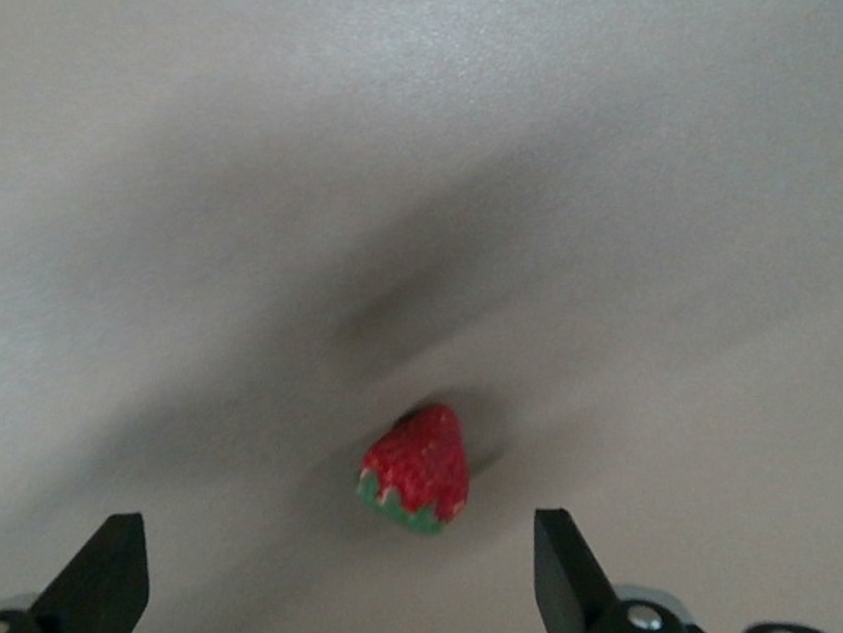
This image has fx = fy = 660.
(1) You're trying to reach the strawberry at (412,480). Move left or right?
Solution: right
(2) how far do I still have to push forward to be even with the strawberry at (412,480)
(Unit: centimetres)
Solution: 1.8 cm
